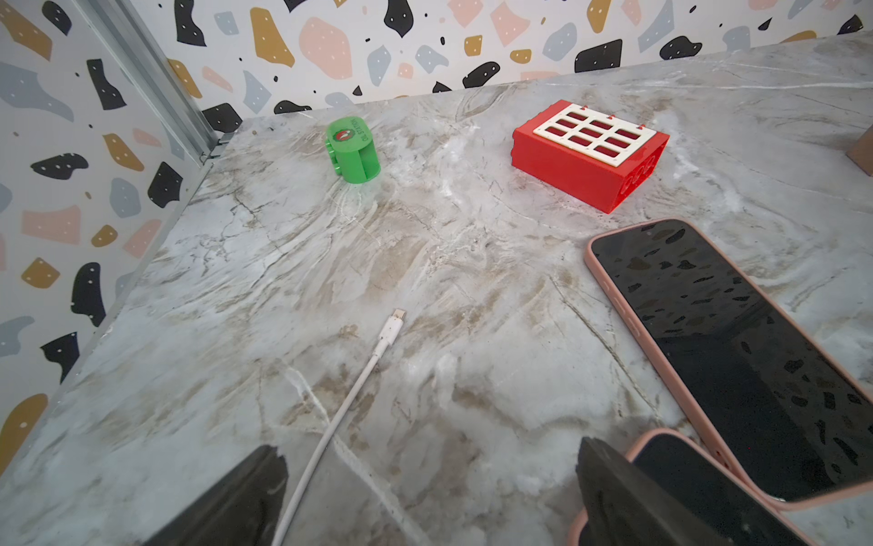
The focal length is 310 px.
- How far are the tips of the gripper jaws from the pink-cased phone at <716, 446>?
A. 0.06 metres
B. 0.13 metres
C. 0.28 metres
- B
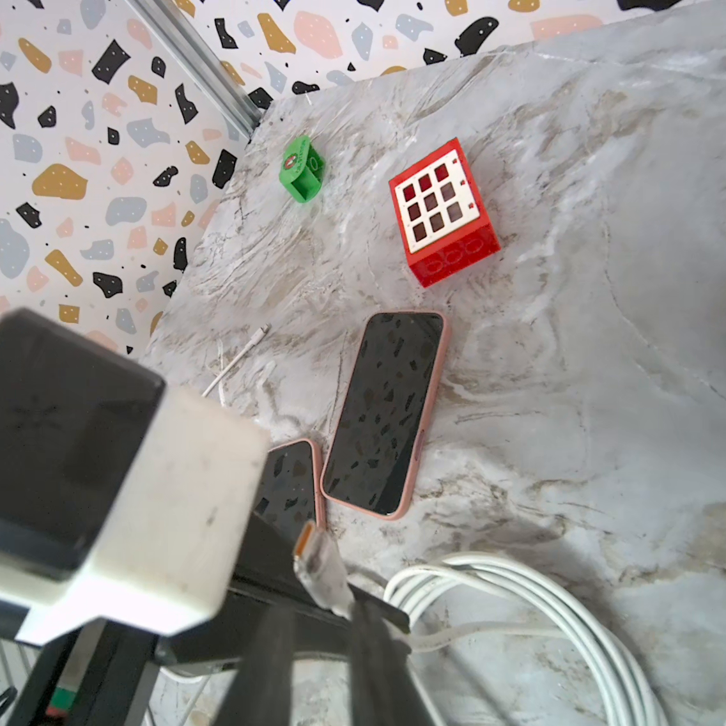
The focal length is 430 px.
- How far are the tips of the gripper jaws from the red block?
A. 0.13 metres
B. 0.29 metres
- B
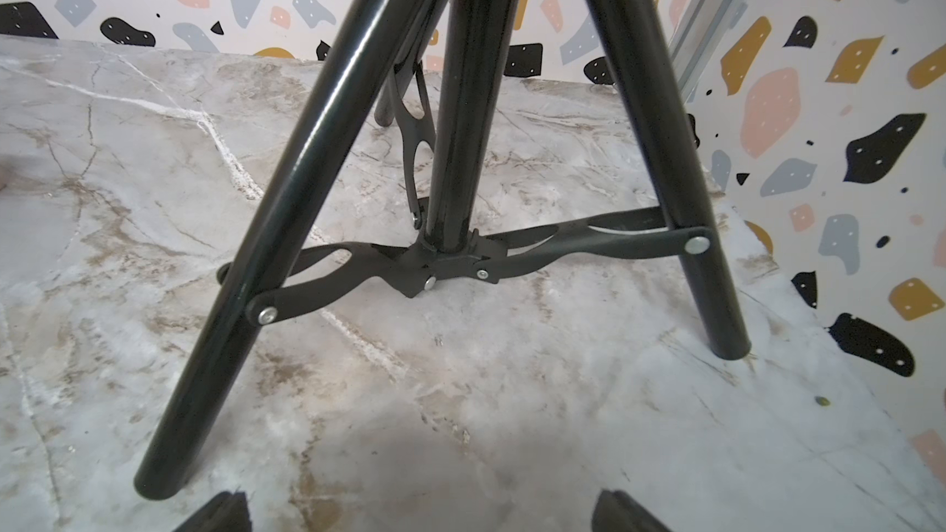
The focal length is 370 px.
- How far are the tips of the gripper jaws from the tripod?
A. 0.12 metres
B. 0.25 metres
- A
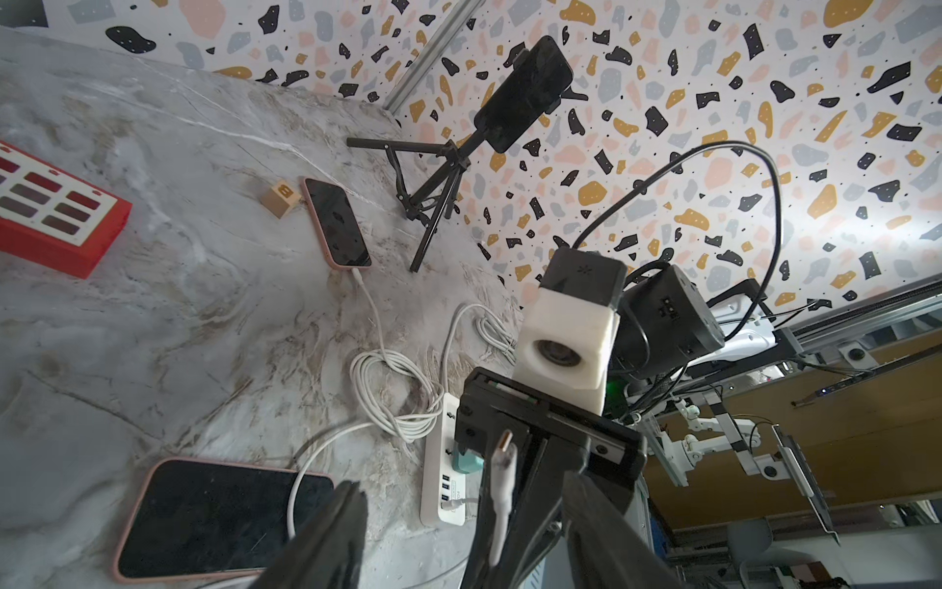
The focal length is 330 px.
- How far are the tips of the gripper jaws from the wooden cube at <282, 197>?
A. 0.10 metres
B. 0.21 metres
C. 0.44 metres
D. 0.05 metres
- C
